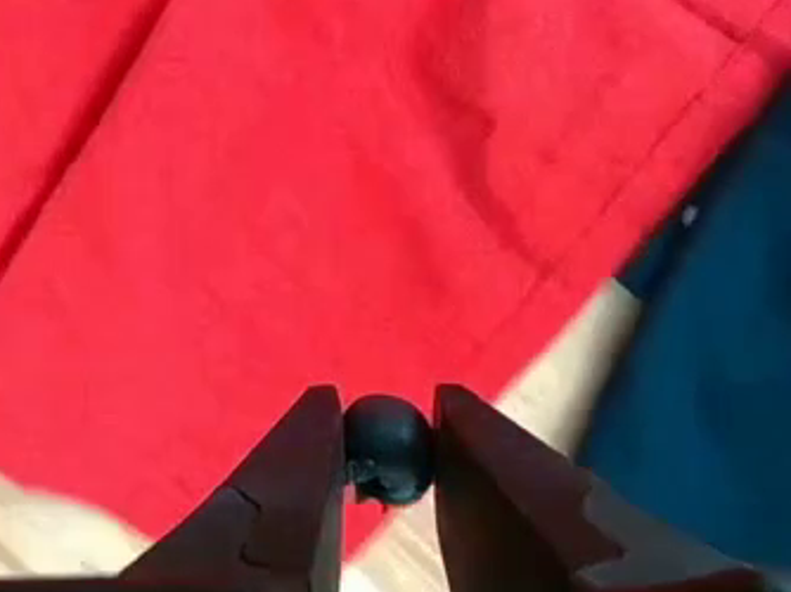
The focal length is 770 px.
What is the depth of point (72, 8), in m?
0.203
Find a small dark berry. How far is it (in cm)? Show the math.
Position in the image: (380, 448)
Edge pixels: (385, 395), (392, 506)
Span in pixels = sqrt((392 - 385)**2 + (506 - 395)**2) = 111 px
Real span ~ 1.4 cm
Depth = focal length * real span / span in pixels = 770 * 1.4 / 111 = 9.7 cm
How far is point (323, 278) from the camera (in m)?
0.218
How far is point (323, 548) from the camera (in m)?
0.069
